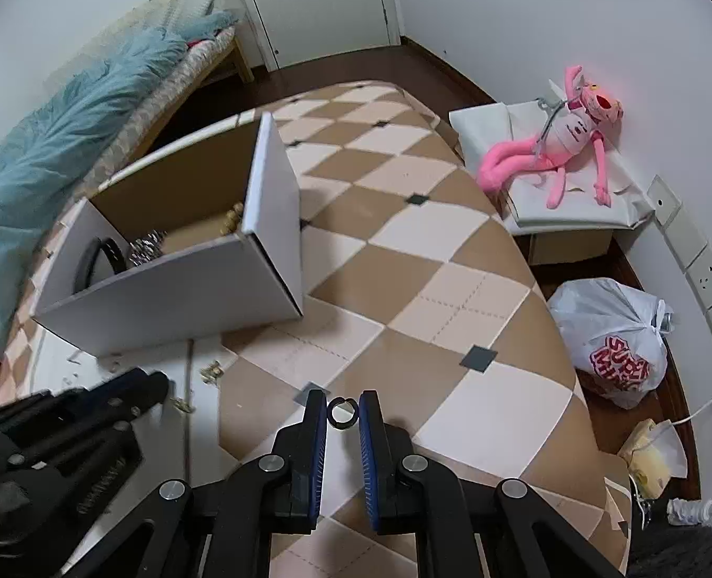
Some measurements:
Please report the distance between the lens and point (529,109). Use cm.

65.6 centimetres

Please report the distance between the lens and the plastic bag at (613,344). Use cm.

38.7 centimetres

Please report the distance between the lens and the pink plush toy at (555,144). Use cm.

54.3 centimetres

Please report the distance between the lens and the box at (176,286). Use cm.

13.8 centimetres

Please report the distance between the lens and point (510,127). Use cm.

65.3 centimetres

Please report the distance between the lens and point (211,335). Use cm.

18.1 centimetres

